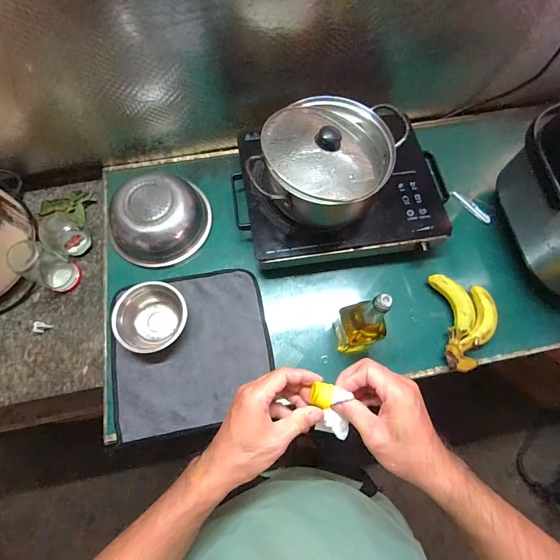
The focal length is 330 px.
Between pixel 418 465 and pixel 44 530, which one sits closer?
pixel 418 465

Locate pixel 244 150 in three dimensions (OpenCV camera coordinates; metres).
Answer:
(-0.079, -0.288, 0.724)

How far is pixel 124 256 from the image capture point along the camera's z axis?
2.237 feet

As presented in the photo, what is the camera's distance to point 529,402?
1353 millimetres

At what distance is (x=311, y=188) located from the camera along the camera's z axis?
1.701 ft

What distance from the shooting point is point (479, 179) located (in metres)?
0.835

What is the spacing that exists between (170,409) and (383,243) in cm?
50.2

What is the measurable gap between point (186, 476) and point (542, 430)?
1.566 metres

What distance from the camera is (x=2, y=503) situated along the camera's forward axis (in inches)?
49.49

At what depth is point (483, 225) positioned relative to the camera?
2.475 ft

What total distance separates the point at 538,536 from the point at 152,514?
35.5 centimetres

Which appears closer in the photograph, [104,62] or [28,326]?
[104,62]

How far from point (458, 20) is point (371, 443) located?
0.790 metres

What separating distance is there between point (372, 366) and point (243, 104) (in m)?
0.620

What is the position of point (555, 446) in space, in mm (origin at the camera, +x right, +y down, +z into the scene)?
(1075, 649, 1276)

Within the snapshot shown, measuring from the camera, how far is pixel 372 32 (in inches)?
24.72

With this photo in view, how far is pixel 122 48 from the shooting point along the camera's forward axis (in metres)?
0.564

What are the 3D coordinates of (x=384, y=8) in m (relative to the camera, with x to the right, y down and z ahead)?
(0.188, -0.491, 0.593)

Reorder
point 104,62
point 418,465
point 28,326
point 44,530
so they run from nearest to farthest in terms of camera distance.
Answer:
1. point 418,465
2. point 104,62
3. point 28,326
4. point 44,530

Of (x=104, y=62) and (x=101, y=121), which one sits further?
(x=101, y=121)

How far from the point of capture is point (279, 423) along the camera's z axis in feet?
1.134

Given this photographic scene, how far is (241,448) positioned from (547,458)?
155.6cm

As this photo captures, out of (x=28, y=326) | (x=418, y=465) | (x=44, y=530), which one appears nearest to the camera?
(x=418, y=465)
